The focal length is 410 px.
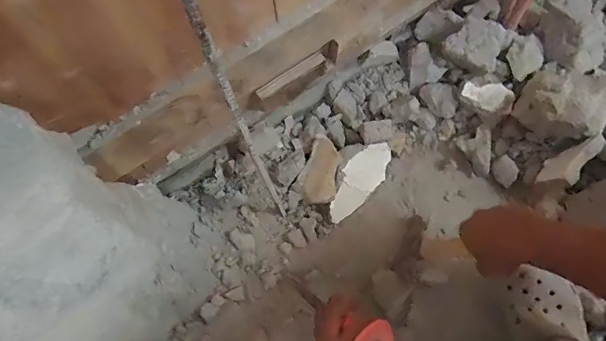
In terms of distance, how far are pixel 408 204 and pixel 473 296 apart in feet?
0.625

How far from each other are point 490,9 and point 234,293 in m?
0.735

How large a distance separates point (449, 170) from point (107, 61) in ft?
1.941

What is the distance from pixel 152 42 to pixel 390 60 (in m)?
0.511

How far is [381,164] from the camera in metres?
0.761

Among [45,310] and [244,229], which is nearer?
[45,310]

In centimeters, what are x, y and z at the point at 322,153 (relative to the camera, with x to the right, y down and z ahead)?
(3.6, -3.0, 72.5)

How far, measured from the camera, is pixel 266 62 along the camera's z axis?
580 millimetres

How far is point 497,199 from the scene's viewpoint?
724mm

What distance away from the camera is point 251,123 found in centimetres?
67.4

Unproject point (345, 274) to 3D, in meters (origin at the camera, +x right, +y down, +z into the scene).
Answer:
(0.074, 0.182, 0.708)

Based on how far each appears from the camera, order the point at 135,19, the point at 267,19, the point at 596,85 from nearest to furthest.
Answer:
the point at 135,19 → the point at 267,19 → the point at 596,85

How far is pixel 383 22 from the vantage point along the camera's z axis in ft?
2.299

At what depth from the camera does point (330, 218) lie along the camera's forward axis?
72.6 cm

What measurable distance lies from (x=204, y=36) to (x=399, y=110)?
0.560 metres

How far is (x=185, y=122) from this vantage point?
22.33 inches

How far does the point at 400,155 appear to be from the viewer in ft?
2.582

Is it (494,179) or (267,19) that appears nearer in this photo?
(267,19)

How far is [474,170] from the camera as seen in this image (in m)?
0.749

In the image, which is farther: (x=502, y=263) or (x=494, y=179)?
(x=494, y=179)

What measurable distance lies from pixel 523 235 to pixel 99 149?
19.99 inches

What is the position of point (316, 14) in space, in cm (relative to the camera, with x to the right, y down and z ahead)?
(2.0, -21.5, 56.0)

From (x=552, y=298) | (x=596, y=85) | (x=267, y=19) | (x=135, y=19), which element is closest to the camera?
(x=135, y=19)
